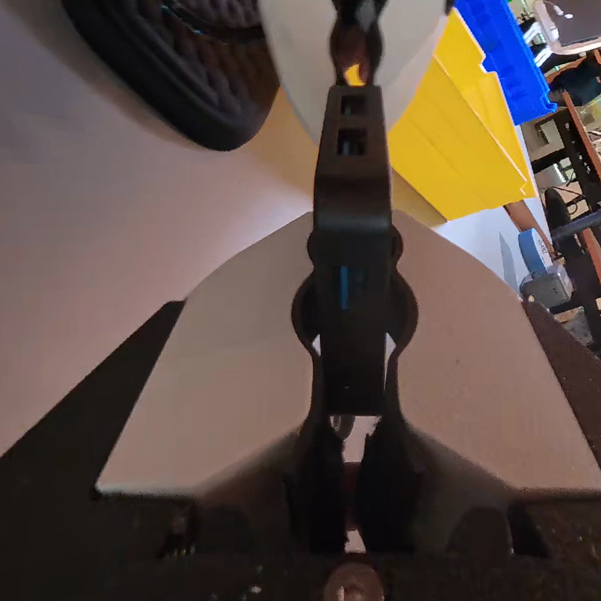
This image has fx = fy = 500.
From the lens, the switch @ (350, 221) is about 0.080 meters away.
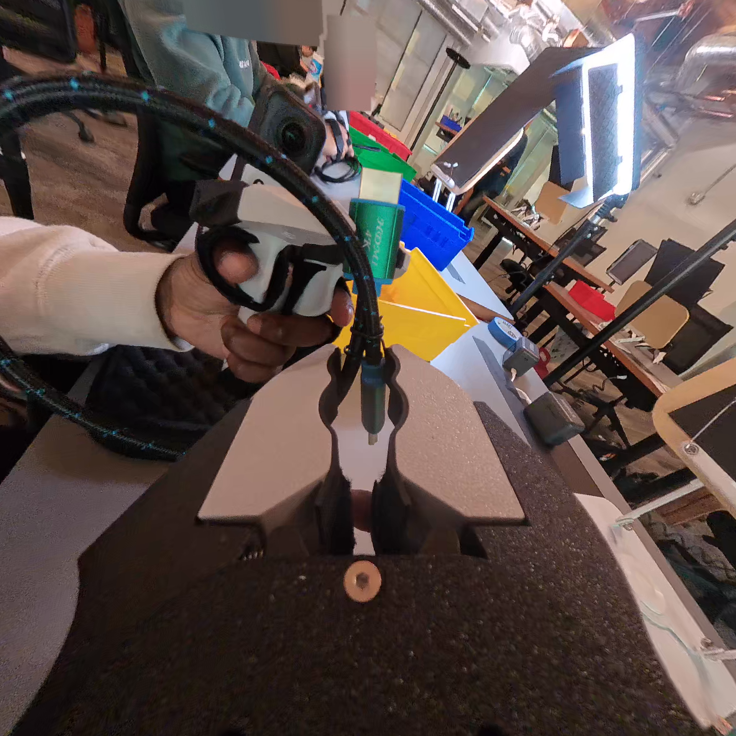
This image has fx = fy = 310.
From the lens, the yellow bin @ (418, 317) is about 0.400 meters away.
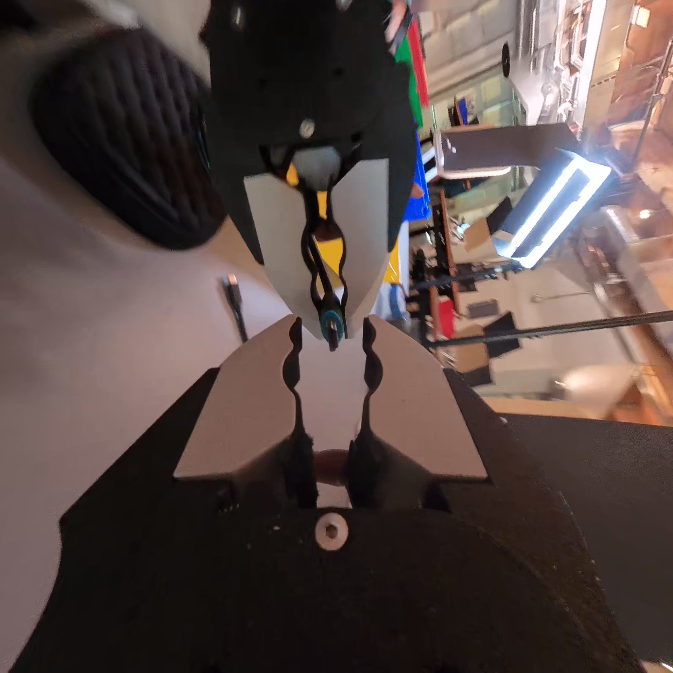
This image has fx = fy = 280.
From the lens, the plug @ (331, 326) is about 0.137 meters away.
